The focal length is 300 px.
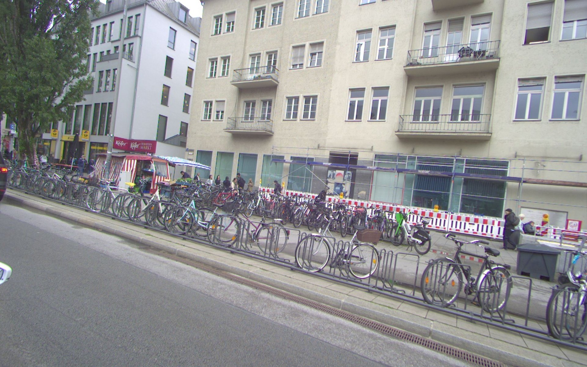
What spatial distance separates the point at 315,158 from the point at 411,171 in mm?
6994

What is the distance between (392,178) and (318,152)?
18.1ft

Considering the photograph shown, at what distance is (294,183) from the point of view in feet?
77.2

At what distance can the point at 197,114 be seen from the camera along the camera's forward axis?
28.8 meters

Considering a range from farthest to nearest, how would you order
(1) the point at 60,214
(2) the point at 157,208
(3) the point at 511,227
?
(3) the point at 511,227, (1) the point at 60,214, (2) the point at 157,208

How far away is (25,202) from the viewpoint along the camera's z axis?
922cm

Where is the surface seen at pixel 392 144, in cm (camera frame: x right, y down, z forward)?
(628, -290, 1945)

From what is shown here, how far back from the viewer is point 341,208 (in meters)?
11.6

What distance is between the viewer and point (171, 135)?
125ft

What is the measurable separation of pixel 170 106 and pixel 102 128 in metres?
8.19

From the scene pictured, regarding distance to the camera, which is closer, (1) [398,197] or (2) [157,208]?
(2) [157,208]

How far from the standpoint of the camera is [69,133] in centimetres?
3967

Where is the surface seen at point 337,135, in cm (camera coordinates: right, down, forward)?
(298, -381, 2140)

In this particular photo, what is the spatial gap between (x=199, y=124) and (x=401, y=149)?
18.7 metres

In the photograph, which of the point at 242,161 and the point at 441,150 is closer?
the point at 441,150

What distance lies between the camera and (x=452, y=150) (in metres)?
17.7

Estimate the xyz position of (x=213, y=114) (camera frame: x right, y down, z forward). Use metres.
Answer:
(-7.51, -6.84, 27.76)

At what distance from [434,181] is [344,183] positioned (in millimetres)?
5744

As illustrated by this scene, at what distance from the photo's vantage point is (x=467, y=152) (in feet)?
56.7

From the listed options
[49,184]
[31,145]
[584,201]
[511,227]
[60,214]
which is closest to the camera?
[60,214]

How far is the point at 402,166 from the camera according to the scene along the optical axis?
64.9 feet

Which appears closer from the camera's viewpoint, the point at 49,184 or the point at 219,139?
the point at 49,184

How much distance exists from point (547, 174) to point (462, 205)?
412 centimetres
